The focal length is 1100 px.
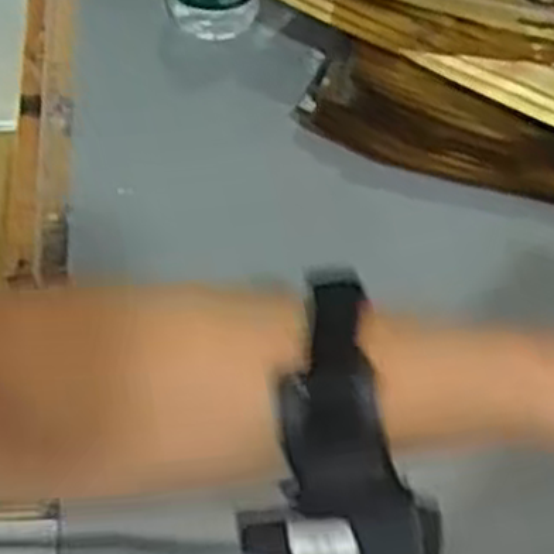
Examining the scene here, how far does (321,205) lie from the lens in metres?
0.65

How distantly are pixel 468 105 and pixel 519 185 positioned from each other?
5.7 centimetres

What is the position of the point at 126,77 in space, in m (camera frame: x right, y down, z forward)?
(-0.096, -0.128, 0.709)

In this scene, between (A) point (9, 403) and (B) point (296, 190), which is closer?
(A) point (9, 403)

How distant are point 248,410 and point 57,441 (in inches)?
2.66

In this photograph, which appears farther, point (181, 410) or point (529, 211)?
point (529, 211)

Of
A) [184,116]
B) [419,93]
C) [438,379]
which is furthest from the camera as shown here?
[184,116]

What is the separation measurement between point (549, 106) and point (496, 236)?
81 millimetres

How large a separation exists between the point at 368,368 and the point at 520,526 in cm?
17.8

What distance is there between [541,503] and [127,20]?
1.412 ft

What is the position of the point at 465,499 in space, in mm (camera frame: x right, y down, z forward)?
(89, 105, 516)

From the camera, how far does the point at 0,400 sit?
0.39 m

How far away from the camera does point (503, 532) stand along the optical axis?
1.667 feet

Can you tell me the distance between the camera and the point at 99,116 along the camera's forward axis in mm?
690

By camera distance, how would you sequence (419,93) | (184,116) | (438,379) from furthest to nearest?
(184,116)
(419,93)
(438,379)

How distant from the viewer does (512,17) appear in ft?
2.02

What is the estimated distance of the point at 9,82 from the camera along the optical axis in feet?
2.88

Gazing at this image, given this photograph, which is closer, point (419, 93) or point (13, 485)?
point (13, 485)

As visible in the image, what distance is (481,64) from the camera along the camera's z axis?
0.62 meters

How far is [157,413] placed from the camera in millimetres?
389

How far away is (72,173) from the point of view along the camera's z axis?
68.0 cm

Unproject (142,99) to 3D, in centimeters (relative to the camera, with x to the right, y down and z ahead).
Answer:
(-8.5, -11.2, 69.7)

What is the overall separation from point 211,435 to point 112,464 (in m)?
0.04
